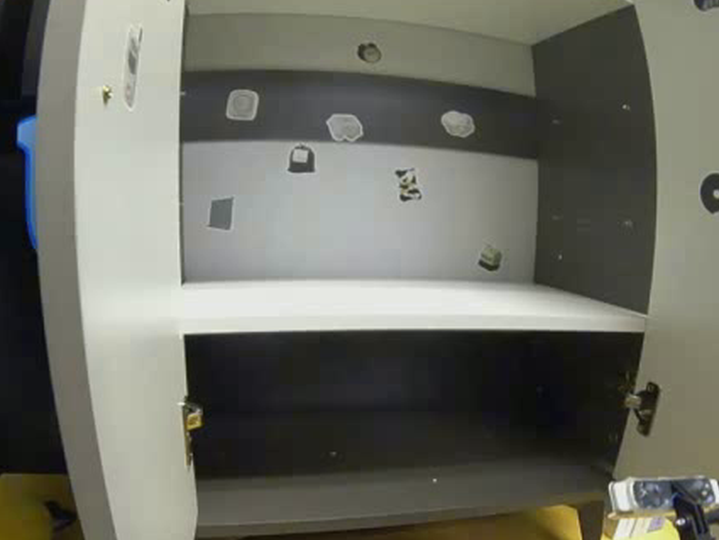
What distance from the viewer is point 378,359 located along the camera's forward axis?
696mm

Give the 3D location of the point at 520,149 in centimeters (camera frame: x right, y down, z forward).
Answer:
(24.3, -21.6, 78.4)

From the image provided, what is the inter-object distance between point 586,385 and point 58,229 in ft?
1.980

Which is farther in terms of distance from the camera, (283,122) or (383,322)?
(283,122)

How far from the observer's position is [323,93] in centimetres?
70.3

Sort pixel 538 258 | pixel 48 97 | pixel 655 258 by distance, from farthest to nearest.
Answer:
1. pixel 538 258
2. pixel 655 258
3. pixel 48 97

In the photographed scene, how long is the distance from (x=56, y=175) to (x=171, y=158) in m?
0.218

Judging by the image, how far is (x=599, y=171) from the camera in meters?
0.625

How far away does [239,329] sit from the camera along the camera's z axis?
41.3 cm

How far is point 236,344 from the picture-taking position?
25.24 inches

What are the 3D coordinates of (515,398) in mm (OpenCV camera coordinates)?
(233, 203, 753)

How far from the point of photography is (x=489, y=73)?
0.766 metres

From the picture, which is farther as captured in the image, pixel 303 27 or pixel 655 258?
pixel 303 27

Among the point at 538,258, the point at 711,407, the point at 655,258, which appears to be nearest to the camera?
the point at 711,407

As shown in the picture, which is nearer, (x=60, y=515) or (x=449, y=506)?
(x=449, y=506)

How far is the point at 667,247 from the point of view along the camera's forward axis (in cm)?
49.3

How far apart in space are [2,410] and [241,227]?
0.498 m

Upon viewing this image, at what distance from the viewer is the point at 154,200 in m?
0.310

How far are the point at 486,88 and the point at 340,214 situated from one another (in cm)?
32.1

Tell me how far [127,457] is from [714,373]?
1.559 ft

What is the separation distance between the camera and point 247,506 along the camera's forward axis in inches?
17.08

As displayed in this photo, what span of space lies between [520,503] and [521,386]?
0.303 m

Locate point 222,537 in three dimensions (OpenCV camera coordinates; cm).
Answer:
(-12.9, 28.6, 44.3)
